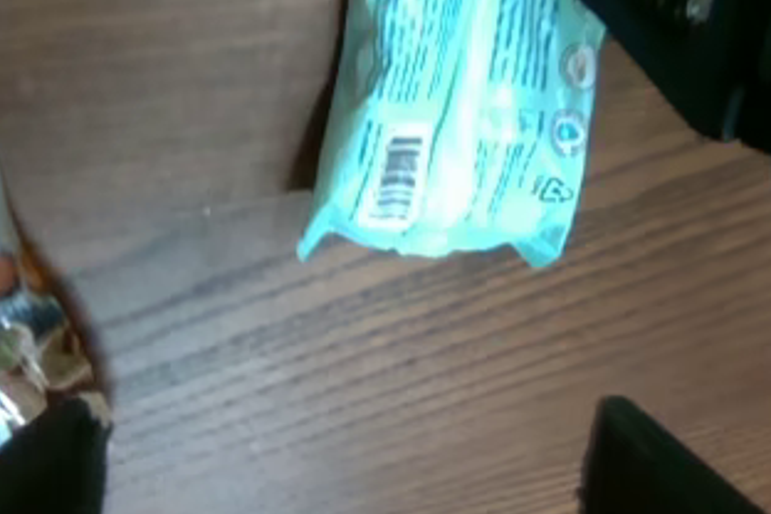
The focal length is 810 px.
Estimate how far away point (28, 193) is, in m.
0.22
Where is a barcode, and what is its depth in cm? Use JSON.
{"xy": [404, 171], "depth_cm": 20.6}
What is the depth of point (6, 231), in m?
0.21
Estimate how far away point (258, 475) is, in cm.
26.3
